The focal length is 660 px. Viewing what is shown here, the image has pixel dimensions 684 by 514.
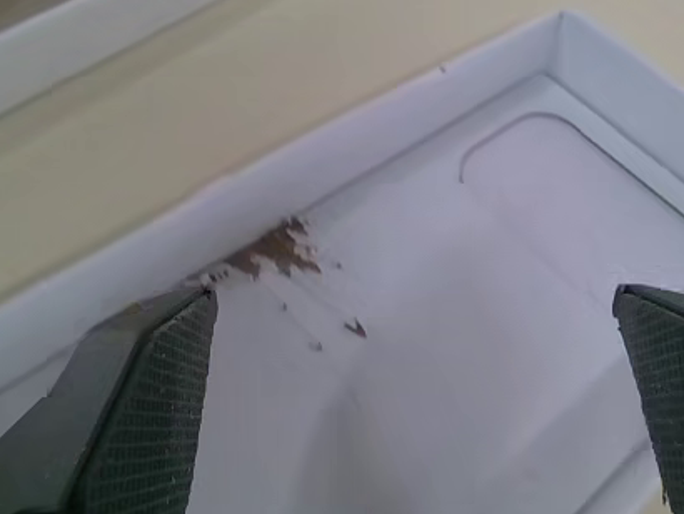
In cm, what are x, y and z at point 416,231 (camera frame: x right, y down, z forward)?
(1.9, -0.7, 17.1)

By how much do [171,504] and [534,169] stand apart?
0.469 ft

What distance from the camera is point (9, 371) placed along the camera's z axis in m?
0.14

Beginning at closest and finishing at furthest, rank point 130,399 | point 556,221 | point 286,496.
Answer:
point 130,399 → point 286,496 → point 556,221

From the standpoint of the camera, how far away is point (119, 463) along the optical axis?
64 mm

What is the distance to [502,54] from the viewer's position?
0.19m

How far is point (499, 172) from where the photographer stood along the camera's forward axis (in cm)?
18.4

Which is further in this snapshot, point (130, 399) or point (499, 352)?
point (499, 352)

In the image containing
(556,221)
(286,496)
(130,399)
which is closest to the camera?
(130,399)

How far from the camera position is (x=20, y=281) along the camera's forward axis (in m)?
0.15

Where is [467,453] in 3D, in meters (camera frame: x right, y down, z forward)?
(0.027, 0.042, 0.138)

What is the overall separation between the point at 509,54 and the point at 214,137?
0.09 m

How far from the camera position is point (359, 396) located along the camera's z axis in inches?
5.66

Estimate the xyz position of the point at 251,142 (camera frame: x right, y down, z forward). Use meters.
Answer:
(-0.025, -0.032, 0.184)

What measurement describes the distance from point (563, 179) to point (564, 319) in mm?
46

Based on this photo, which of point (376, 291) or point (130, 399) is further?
point (376, 291)

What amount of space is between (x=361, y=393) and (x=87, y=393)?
0.08m

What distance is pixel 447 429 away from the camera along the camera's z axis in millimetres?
141

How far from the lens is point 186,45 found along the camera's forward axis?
205 mm

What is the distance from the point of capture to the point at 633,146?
0.19 metres

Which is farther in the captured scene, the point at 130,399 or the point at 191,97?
the point at 191,97

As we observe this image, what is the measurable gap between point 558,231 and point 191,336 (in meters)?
0.11

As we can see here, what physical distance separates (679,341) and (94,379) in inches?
2.80
